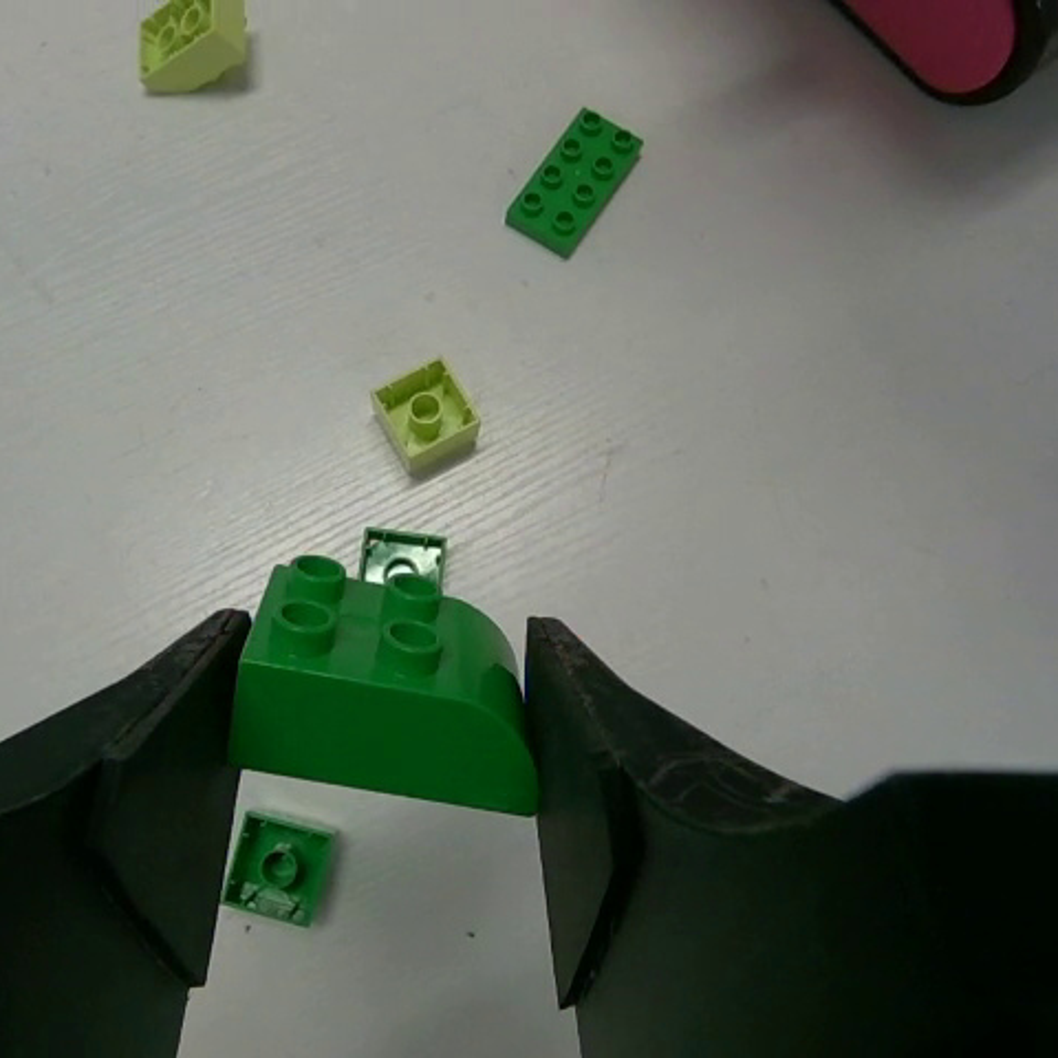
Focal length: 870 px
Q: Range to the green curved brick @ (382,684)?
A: I'd estimate 12.5 centimetres.
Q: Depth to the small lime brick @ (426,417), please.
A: Maybe 34.7 centimetres.
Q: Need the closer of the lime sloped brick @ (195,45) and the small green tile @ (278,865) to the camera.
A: Pretty sure it's the small green tile.
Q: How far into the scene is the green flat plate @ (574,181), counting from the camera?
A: About 37.2 centimetres.
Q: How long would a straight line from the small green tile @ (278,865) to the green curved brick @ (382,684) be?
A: Somewhere around 20.6 centimetres.
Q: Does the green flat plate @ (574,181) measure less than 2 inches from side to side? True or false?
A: true
